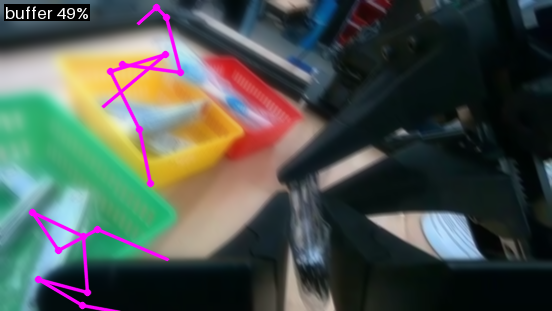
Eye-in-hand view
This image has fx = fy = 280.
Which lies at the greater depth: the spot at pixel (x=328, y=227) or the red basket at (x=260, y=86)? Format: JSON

{"result": "red basket at (x=260, y=86)"}

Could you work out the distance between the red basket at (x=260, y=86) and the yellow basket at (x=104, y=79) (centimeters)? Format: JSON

{"result_cm": 19.5}

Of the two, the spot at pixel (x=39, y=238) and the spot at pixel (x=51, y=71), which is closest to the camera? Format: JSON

{"result": "spot at pixel (x=39, y=238)"}

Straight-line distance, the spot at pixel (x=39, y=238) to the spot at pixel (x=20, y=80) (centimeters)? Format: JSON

{"result_cm": 20.1}

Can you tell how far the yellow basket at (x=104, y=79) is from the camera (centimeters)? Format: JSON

{"result_cm": 29.1}

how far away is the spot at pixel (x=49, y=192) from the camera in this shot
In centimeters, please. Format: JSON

{"result_cm": 19.5}

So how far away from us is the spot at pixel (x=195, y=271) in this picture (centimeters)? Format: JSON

{"result_cm": 3.5}

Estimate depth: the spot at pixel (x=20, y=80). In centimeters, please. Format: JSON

{"result_cm": 28.8}

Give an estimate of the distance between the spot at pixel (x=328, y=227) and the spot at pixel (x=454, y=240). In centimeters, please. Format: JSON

{"result_cm": 35.5}

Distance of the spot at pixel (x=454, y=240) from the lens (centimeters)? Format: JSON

{"result_cm": 35.6}

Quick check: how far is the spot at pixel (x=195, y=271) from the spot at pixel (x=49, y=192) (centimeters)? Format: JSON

{"result_cm": 22.1}

